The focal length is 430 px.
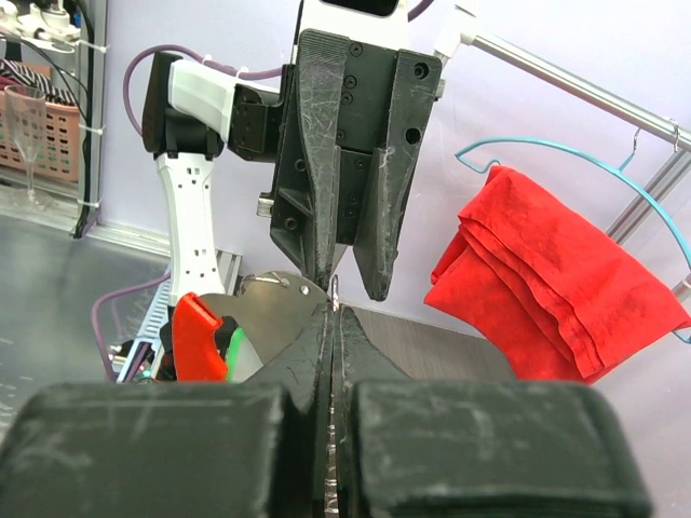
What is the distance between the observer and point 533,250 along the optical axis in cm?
62.9

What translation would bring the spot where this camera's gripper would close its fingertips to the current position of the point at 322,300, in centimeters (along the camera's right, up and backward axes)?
(-0.4, 0.4, -0.5)

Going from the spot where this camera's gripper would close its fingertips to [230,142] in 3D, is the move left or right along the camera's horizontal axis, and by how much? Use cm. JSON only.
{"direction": "left", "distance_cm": 9.4}

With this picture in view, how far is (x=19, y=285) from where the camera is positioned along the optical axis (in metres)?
0.642

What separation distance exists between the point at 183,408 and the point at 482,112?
0.796 m

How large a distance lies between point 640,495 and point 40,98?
3.103 feet

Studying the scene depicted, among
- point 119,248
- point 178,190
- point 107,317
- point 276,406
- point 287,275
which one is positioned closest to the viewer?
point 276,406

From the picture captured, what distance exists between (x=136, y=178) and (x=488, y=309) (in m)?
0.665

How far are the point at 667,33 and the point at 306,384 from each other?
87.1cm

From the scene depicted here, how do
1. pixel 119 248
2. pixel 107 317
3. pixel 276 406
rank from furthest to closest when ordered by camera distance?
pixel 119 248, pixel 107 317, pixel 276 406

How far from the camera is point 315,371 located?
3.40 inches

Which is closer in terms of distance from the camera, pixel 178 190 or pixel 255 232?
pixel 178 190

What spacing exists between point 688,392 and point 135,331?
897 mm

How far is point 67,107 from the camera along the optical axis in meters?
0.738

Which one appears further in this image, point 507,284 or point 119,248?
point 119,248

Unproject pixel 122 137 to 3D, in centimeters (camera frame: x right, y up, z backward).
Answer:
(-37.2, 21.6, -72.1)

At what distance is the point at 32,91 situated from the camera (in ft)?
2.428

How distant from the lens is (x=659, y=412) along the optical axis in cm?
72.4

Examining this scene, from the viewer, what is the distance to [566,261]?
1.959 feet

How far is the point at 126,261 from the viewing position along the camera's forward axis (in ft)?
2.509

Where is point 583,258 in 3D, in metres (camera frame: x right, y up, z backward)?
(0.338, 0.007, -0.583)

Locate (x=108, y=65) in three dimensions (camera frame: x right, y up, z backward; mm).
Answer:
(-362, 311, -656)

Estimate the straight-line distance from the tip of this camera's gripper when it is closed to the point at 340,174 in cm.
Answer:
7.8

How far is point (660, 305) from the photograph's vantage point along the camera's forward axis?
0.536 metres

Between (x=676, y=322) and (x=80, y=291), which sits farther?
(x=80, y=291)

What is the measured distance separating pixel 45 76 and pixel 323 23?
759 mm

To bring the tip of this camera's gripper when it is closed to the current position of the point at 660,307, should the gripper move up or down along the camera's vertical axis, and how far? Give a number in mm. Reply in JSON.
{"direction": "down", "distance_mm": 37}
